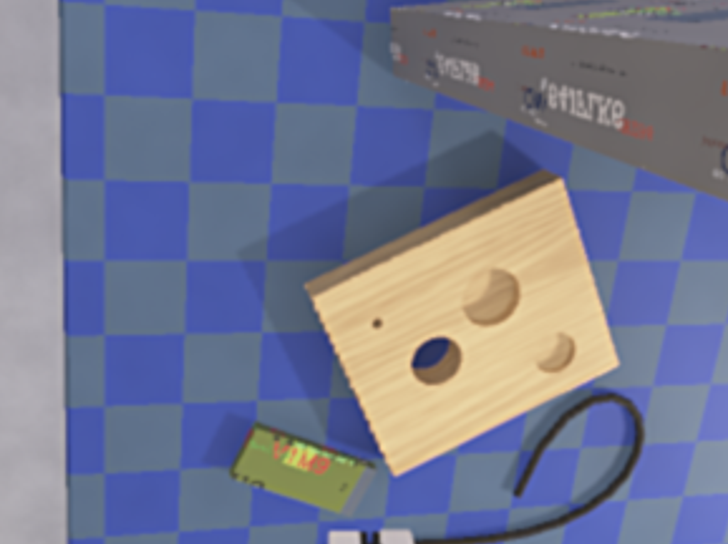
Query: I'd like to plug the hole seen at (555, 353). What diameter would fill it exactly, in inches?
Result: 0.8 inches
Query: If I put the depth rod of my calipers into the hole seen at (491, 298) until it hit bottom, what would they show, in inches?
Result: 0.3 inches
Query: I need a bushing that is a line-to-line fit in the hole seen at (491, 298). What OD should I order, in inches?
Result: 1.1 inches
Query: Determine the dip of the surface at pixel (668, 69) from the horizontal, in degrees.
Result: 90°
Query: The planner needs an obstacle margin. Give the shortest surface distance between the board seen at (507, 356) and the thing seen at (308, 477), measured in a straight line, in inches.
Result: 0.2 inches
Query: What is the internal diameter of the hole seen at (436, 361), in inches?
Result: 0.9 inches
